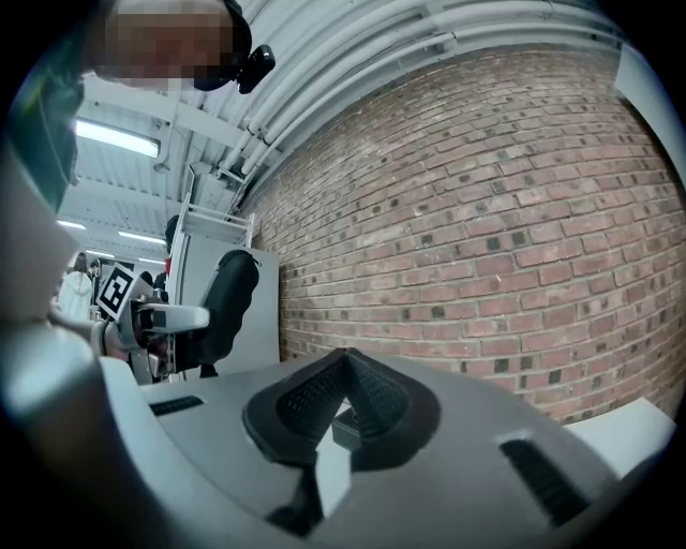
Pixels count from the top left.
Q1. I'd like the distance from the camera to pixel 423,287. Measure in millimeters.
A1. ~490 millimeters

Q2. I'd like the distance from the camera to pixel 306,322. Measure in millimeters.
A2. ~817 millimeters

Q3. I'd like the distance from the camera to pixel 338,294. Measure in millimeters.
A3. ~706 millimeters

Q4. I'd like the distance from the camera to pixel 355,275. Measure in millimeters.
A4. ~663 millimeters

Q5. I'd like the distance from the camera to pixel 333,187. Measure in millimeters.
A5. ~817 millimeters

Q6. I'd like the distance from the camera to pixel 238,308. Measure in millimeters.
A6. ~196 millimeters

